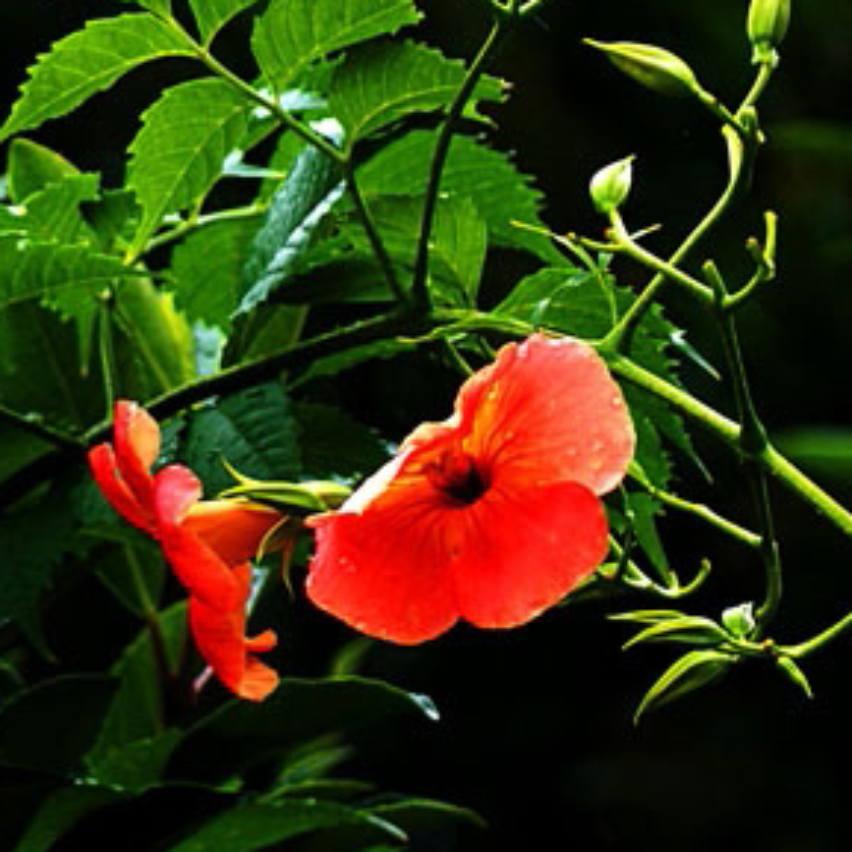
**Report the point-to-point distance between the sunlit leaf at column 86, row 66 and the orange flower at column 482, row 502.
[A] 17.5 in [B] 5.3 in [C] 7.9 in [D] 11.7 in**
[B]

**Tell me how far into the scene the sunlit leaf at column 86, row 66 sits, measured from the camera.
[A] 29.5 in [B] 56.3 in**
[A]

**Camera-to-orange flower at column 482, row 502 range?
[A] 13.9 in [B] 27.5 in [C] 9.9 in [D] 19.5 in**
[B]

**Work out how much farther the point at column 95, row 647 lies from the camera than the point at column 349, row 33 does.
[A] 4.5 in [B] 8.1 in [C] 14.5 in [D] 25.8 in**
[A]

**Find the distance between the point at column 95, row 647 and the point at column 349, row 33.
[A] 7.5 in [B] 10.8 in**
[A]

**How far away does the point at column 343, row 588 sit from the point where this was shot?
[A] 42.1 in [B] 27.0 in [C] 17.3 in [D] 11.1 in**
[B]

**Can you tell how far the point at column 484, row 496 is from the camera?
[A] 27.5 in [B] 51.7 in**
[A]

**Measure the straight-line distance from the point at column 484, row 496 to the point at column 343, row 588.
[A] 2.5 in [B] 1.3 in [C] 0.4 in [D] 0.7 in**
[B]

